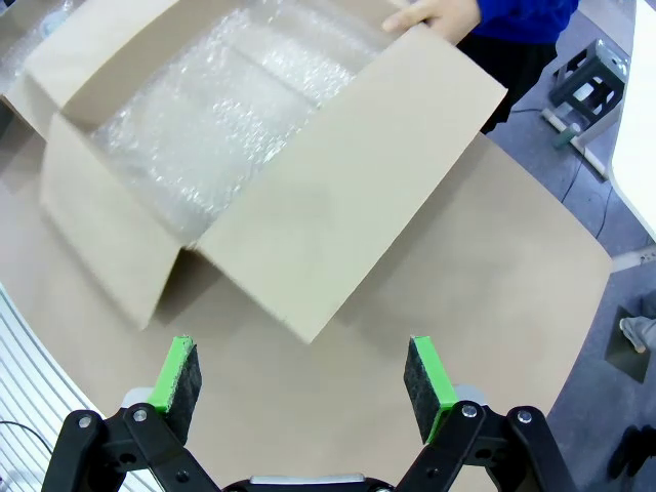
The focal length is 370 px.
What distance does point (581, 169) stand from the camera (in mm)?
1577

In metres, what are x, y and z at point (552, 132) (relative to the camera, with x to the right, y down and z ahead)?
(1.171, -0.627, 1.616)

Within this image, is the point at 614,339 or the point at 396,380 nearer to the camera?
the point at 396,380

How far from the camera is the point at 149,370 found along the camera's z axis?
1.195 ft

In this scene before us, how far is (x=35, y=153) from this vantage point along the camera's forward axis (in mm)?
409

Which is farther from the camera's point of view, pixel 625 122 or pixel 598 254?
pixel 625 122

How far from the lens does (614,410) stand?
128.4 centimetres

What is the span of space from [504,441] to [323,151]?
27.3 cm

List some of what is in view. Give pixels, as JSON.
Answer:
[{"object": "larger open cardboard box", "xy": [338, 195]}]

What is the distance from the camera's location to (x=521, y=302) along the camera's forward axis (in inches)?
16.92

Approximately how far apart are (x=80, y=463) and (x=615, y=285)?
6.656 ft

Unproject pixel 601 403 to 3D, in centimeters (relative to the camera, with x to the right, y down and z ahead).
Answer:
(127.0, 70.1, 128.9)

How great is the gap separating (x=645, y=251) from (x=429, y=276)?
0.70m

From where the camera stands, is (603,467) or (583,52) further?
(583,52)

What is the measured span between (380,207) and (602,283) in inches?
16.04

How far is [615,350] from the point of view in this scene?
1363 mm

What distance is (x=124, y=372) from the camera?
360 mm

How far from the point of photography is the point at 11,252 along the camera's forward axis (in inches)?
14.69
